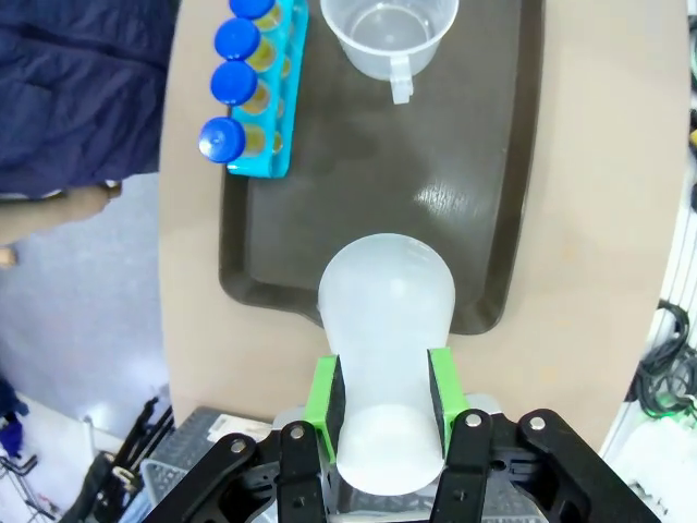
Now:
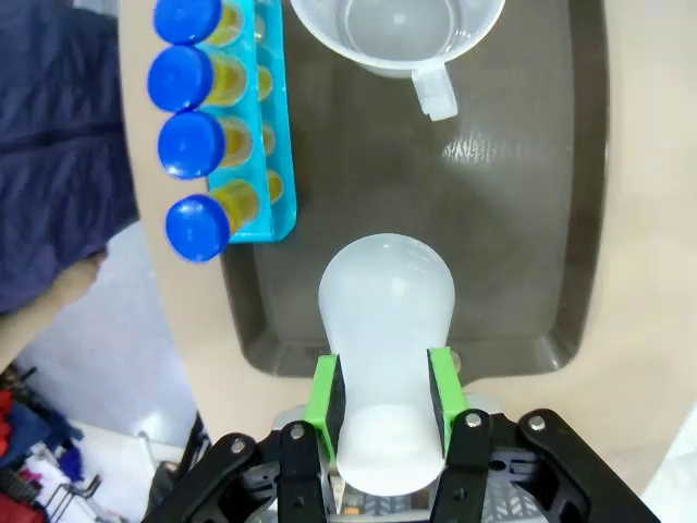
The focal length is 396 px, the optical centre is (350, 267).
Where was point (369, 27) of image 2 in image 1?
[367, 42]
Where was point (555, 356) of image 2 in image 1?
[482, 323]
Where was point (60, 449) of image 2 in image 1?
[3, 420]
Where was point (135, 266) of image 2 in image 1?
[114, 250]
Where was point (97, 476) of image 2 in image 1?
[35, 456]
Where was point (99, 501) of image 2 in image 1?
[32, 482]
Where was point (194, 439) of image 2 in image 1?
[139, 429]
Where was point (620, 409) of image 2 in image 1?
[544, 398]
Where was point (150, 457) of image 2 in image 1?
[91, 443]
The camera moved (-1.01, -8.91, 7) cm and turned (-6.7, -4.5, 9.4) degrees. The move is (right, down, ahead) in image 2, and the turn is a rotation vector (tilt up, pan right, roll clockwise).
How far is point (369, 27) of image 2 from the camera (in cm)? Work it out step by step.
Match in image 1: (367, 42)
Lens distortion: too large to triangulate
Depth by eye ≈ 23.8 cm
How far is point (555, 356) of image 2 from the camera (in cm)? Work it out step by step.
Match in image 1: (482, 323)
Lens distortion: too large to triangulate
Depth by eye ≈ 30.1 cm
